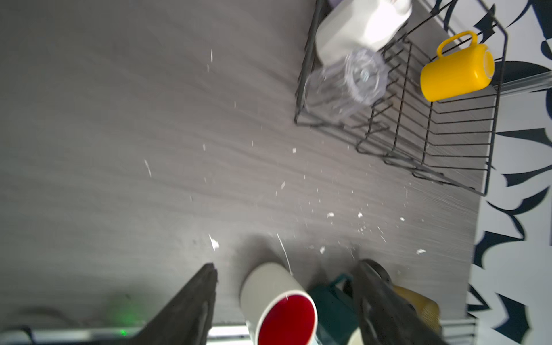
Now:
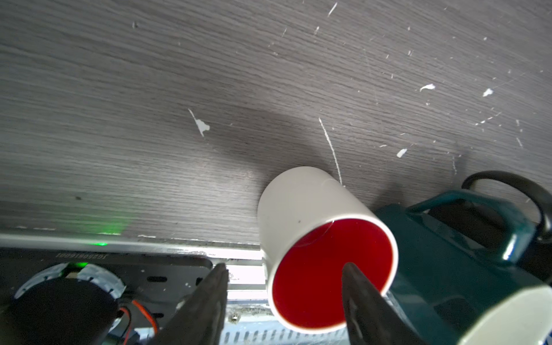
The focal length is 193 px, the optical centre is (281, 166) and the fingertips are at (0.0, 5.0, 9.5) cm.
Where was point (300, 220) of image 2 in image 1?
[267, 298]
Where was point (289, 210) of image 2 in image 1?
[260, 292]
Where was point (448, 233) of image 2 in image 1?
[346, 300]
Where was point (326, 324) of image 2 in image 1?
out of view
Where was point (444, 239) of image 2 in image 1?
[345, 304]
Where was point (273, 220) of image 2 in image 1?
[252, 300]
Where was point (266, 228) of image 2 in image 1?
[247, 306]
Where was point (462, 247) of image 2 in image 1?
[352, 309]
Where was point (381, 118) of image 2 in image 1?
[309, 232]
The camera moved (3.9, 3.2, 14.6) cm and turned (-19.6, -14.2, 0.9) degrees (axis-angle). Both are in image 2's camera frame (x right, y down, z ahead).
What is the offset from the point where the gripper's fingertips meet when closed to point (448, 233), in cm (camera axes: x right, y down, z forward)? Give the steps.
Match in image 1: (346, 300)
Lens distortion: small
With the camera's turn undone = (346, 300) rotated by (19.6, 14.2, -0.9) degrees = (391, 226)
Disparity in x = 391 - 448 = -57 px
Pixels from centre = 391 - 281 = 110 px
Depth = (focal length × move right - pixels from centre × move ahead) / disparity = (193 × 3.9 - 110 × 14.6) / (-57) = (752.7 - 1606) / (-57) = -853.3 / (-57) = 15.0 cm
Right of the camera ≈ 13.0 cm
Down from the camera ≈ 4.9 cm
From the fingertips = (right, down, depth) - fingertips = (13.0, 4.9, 15.0) - (0.0, 5.0, 9.5) = (13.0, -0.1, 5.5) cm
Would the fingertips close on that exact spot? no
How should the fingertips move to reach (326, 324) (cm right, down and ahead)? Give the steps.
Match in image 1: out of view, so can't triangulate
Estimated depth ≈ 12.3 cm
Right of the camera ≈ 2.9 cm
Down from the camera ≈ 9.5 cm
From the fingertips = (right, down, depth) - fingertips = (2.9, 9.5, 12.3) - (0.0, 5.0, 9.5) = (2.9, 4.5, 2.8) cm
Would the fingertips close on that exact spot? no
